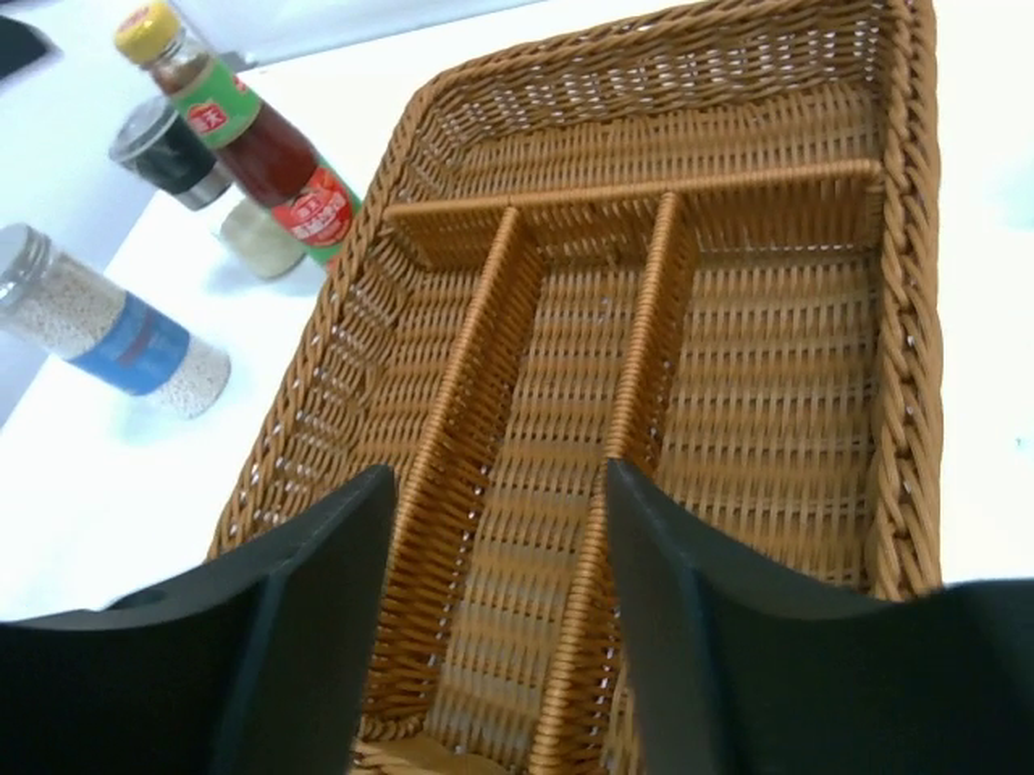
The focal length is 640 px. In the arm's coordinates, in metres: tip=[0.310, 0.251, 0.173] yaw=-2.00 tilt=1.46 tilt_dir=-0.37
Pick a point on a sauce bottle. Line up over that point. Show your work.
Sauce bottle: pixel (256, 144)
Going straight down, the gripper lands at: (654, 611)
Offset right in the image ≈ -0.167 m
Offset up in the image ≈ 0.248 m
Image right, in the arm's axes = (cos(yaw), sin(yaw)) = (cos(-2.00), sin(-2.00)) = (-0.416, -0.909)
Image up, in the arm's axes = (-sin(yaw), cos(yaw)) = (0.909, -0.416)
Move = offset right × image right + offset up × image up = -0.167 × (-0.416, -0.909) + 0.248 × (0.909, -0.416) = (0.295, 0.049) m
Goal = tip + move = (0.310, 0.251) + (0.295, 0.049) = (0.605, 0.300) m
Length of the move = √(0.295² + 0.049²) = 0.299 m
Lined up before moving (within 0.02 m)? 0.299 ≥ 0.02, so no
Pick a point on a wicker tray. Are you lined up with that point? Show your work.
Wicker tray: pixel (561, 330)
Going straight down, the gripper lands at: (654, 611)
Offset right in the image ≈ -0.031 m
Offset up in the image ≈ 0.150 m
Image right, in the arm's axes = (cos(yaw), sin(yaw)) = (cos(-2.00), sin(-2.00)) = (-0.416, -0.909)
Image up, in the arm's axes = (-sin(yaw), cos(yaw)) = (0.909, -0.416)
Move = offset right × image right + offset up × image up = -0.031 × (-0.416, -0.909) + 0.150 × (0.909, -0.416) = (0.149, -0.034) m
Goal = tip + move = (0.310, 0.251) + (0.149, -0.034) = (0.459, 0.217) m
Length of the move = √(0.149² + (-0.034)²) = 0.153 m
Lined up (within 0.02 m)? 0.153 ≥ 0.02, so no
